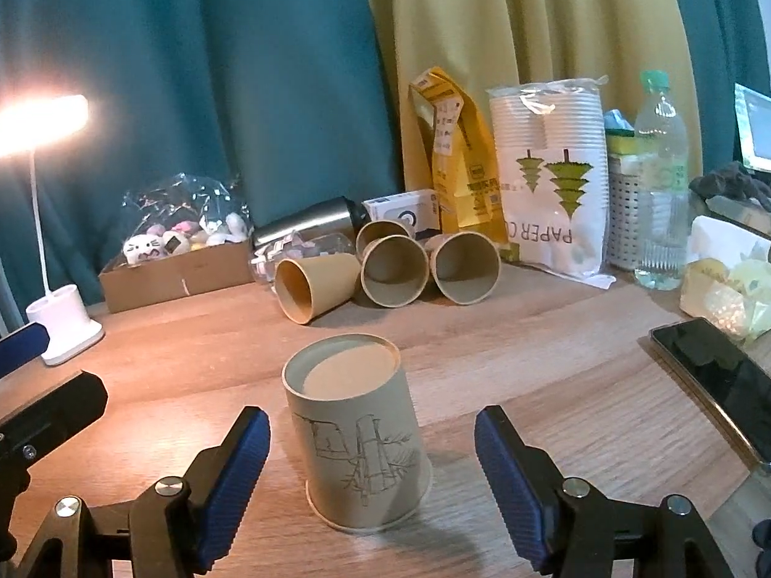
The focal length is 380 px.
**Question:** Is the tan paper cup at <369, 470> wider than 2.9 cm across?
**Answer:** Yes

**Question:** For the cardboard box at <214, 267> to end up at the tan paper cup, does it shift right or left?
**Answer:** Right

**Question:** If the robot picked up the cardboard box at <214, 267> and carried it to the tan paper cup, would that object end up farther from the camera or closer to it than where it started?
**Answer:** Closer

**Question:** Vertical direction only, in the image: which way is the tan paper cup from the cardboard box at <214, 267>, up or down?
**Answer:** Down

